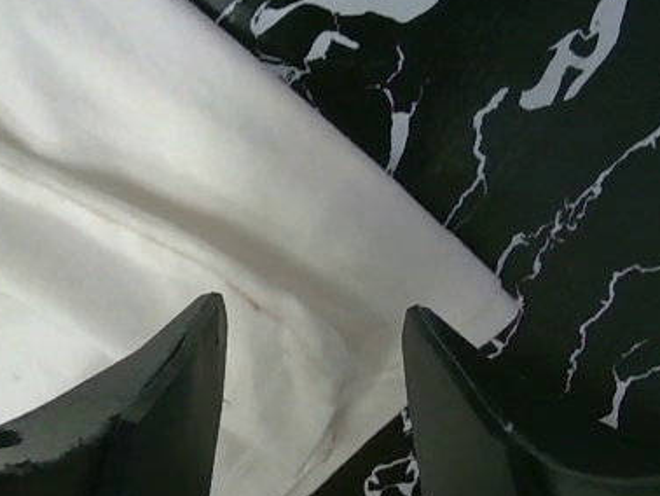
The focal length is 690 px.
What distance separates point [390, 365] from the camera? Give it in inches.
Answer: 8.5
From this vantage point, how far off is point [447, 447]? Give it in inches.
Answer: 4.0
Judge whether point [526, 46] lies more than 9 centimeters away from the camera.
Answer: Yes
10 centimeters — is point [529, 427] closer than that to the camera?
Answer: Yes
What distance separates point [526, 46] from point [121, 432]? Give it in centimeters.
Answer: 14.3
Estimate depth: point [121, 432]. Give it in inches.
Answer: 3.2
